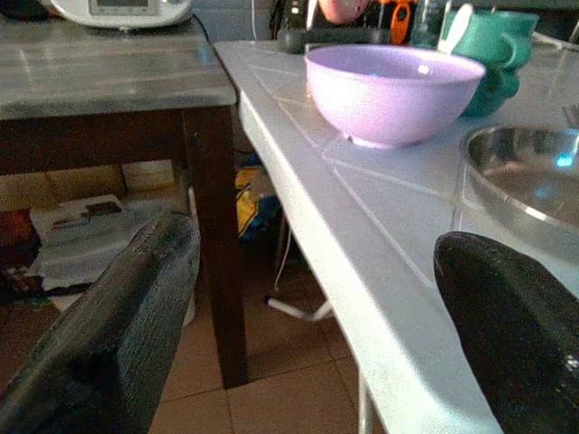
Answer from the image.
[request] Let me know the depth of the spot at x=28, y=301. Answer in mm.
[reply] around 1034mm
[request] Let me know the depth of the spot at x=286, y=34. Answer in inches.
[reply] around 23.2in
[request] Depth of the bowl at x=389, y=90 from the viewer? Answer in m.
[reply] around 0.245m
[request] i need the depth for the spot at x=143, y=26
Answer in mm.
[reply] around 672mm
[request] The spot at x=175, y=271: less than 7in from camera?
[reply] yes
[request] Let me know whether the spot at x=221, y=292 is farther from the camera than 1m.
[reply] no
